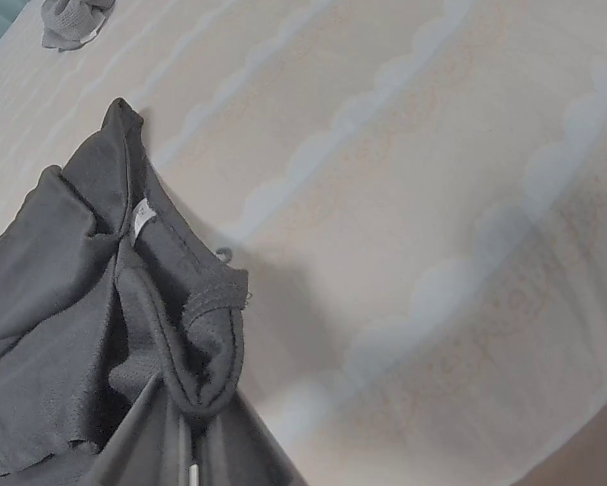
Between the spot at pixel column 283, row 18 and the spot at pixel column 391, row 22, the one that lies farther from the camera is the spot at pixel column 283, row 18.
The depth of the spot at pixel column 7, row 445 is 125 millimetres.
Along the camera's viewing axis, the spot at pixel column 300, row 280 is 136 millimetres out.
